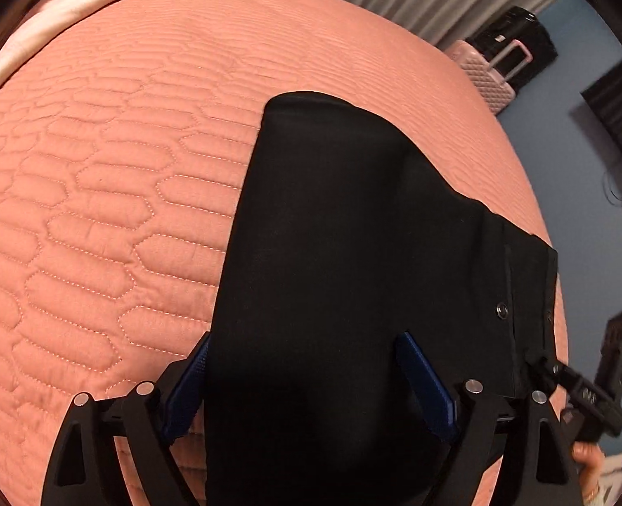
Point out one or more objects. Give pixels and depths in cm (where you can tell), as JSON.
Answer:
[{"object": "salmon quilted bed", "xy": [104, 195], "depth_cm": 11.0}, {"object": "folded black pants", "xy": [344, 258], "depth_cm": 12.6}, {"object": "pink suitcase", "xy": [488, 76]}]

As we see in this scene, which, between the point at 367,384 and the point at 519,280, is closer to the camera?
the point at 367,384

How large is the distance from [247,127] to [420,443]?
0.229 m

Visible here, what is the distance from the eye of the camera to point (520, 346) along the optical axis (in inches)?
6.16

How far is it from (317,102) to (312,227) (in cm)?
10.8

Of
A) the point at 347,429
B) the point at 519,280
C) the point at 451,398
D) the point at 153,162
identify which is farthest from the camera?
the point at 519,280

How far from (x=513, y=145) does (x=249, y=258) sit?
5.081 ft

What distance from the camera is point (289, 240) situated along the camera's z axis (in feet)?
0.403

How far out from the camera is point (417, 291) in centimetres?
14.0

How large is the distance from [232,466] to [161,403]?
0.151 feet

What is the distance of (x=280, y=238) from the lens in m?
0.122

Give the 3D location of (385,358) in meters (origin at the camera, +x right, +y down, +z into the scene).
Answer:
(0.036, 0.051, 0.114)

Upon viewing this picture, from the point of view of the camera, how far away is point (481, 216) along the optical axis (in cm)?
19.2

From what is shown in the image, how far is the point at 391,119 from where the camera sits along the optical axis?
0.828 ft

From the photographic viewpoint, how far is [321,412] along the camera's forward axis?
95 mm

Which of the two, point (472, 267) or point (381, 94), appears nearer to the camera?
point (472, 267)

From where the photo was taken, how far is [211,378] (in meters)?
0.092

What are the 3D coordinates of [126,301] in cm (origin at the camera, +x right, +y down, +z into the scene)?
(-8.9, 2.2, 9.9)
